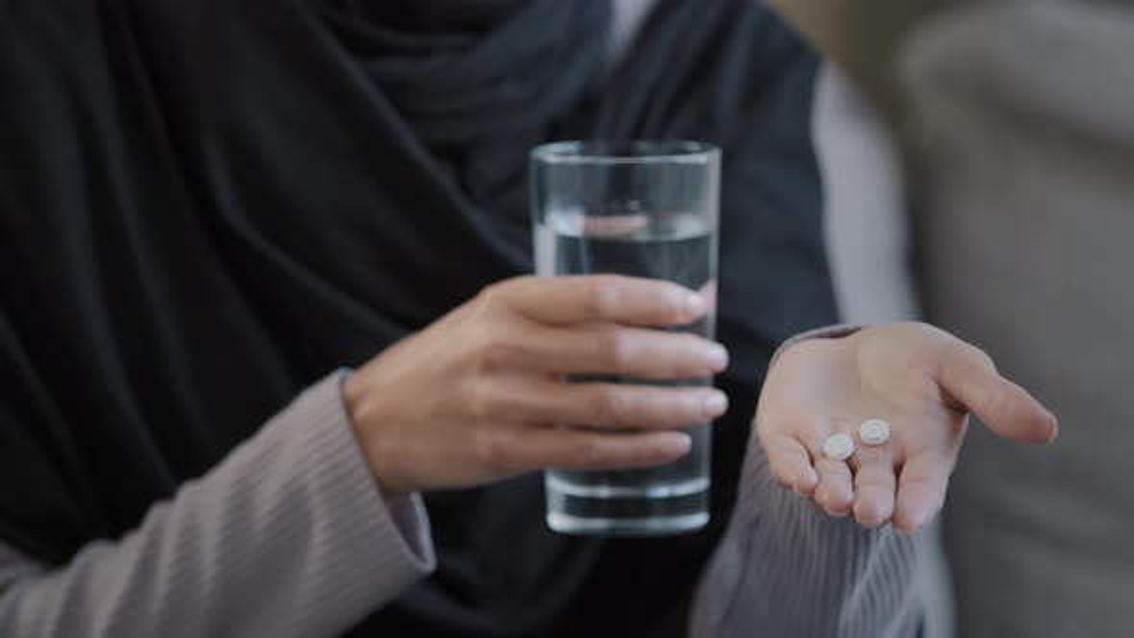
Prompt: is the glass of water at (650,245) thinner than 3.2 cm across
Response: nope

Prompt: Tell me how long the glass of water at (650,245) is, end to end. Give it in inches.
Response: approximately 5.6 in

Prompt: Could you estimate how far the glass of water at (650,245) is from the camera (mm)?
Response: approximately 701 mm

